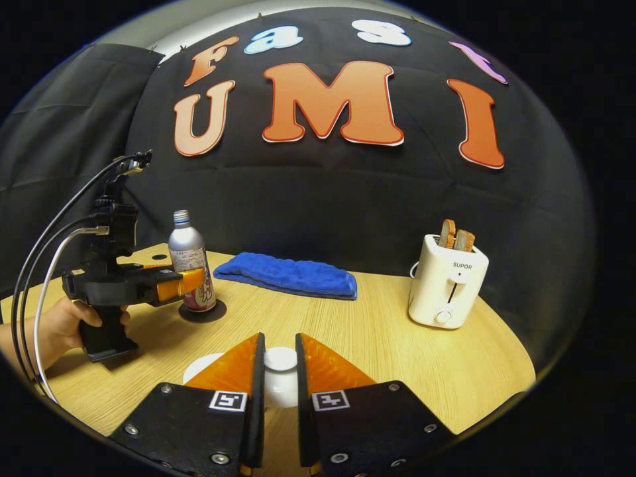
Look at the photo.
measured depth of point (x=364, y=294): 0.480 meters
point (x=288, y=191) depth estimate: 0.557 meters
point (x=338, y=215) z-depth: 0.549 meters
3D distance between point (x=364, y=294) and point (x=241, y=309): 0.282 meters
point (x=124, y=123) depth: 0.568 meters
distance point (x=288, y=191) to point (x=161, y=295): 0.442 meters
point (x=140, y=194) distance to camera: 0.670 meters
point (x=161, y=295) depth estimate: 0.190 meters
